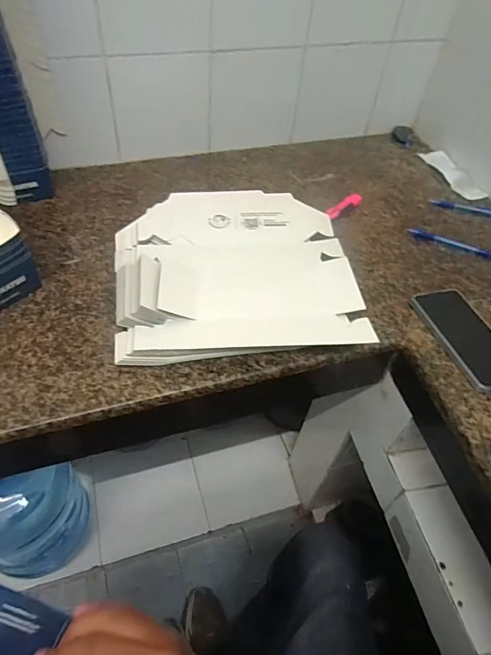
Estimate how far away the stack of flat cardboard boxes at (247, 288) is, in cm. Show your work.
Edges: (114, 361), (376, 334)
Real size ≈ 40.7 cm
Size in the image = √((376 - 114)² + (361 - 334)²) = 263 px
Focal length ≈ 410 px
Depth = focal length · real size / size in the image = 410 · 40.7 / 263 = 63.4 cm
